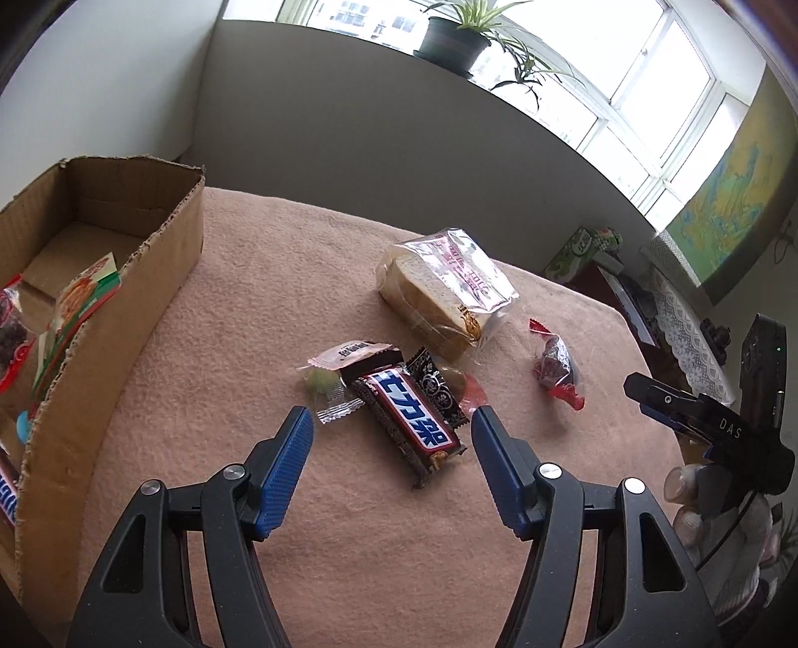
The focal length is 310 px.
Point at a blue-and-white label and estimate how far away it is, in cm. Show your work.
Position in the image: (389, 381)
Edge pixels: (381, 371), (440, 446)
Span in pixels = sqrt((440 - 381)^2 + (446 - 371)^2) = 95 px
True span ≈ 5.2 cm
Distance from the camera = focal length * true span / span in pixels = 310 * 5.2 / 95 = 17.0 cm
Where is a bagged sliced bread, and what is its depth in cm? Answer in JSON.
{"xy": [447, 289], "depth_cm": 20.2}
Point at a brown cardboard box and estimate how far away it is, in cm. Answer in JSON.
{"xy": [164, 212], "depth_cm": 15.7}
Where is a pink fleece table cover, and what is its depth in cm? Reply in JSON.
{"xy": [369, 561], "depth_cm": 11.4}
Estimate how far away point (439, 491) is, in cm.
15.1
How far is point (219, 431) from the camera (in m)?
0.126
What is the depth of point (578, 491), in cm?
6.4
